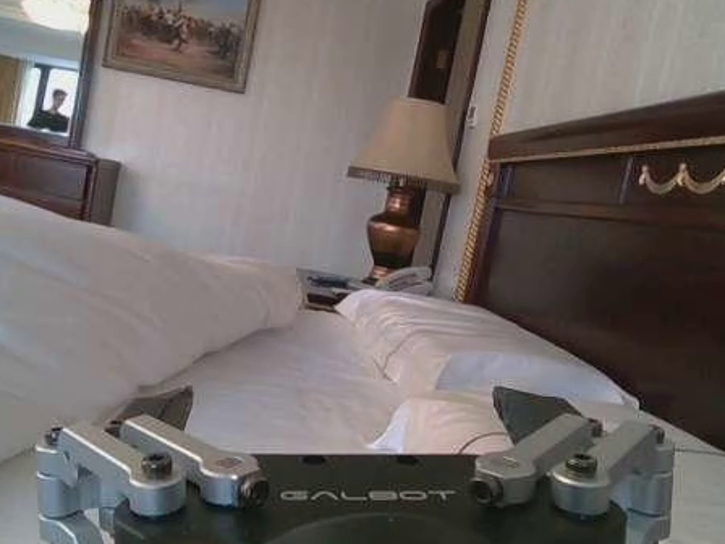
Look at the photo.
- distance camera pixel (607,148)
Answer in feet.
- 4.5 feet
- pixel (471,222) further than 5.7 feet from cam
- yes
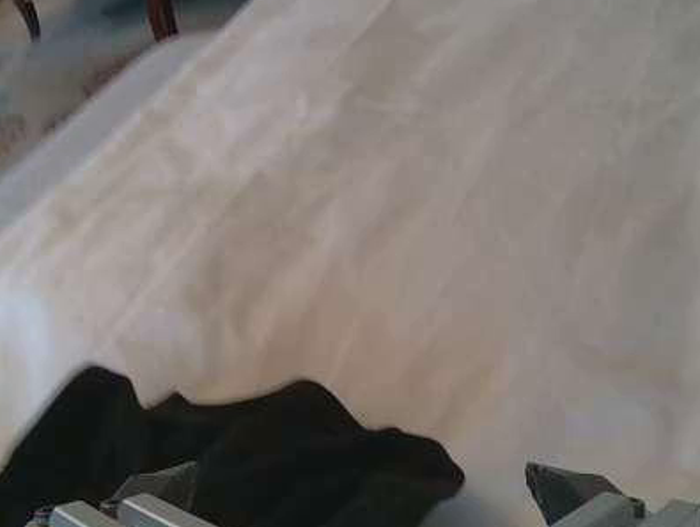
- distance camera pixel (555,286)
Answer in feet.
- 1.5 feet
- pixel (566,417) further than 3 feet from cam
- no
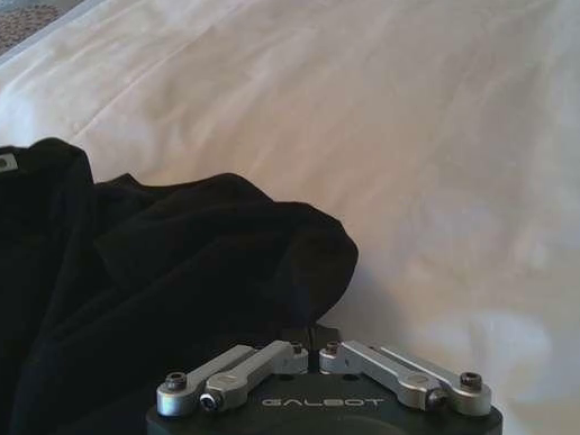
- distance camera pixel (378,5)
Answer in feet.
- 1.8 feet
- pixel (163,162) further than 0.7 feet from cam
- yes
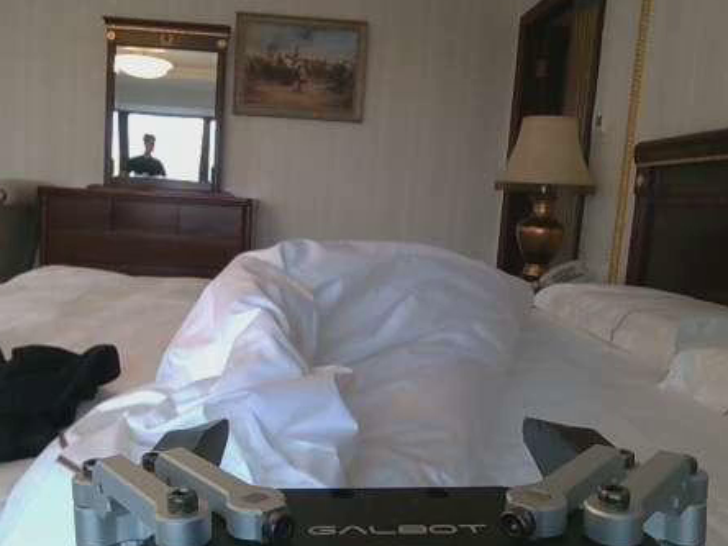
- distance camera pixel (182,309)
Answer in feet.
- 5.0 feet
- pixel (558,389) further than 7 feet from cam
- no
